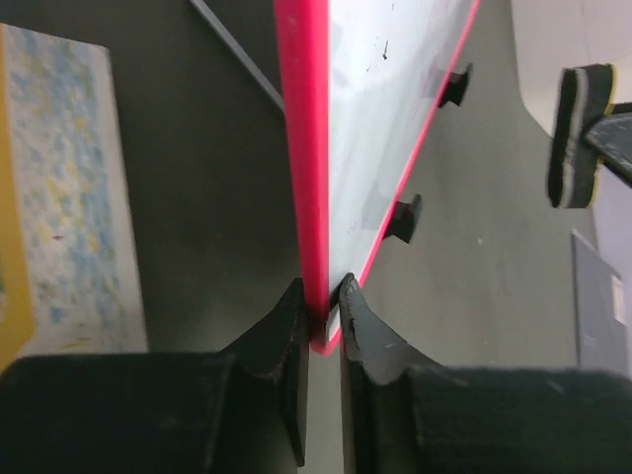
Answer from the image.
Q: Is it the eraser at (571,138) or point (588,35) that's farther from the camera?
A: point (588,35)
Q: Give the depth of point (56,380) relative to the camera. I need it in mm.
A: 33 mm
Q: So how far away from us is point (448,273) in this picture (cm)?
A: 30.0 cm
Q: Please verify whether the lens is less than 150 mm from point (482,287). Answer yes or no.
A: no
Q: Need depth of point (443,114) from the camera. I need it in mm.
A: 328 mm
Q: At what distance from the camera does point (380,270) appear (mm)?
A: 240 mm
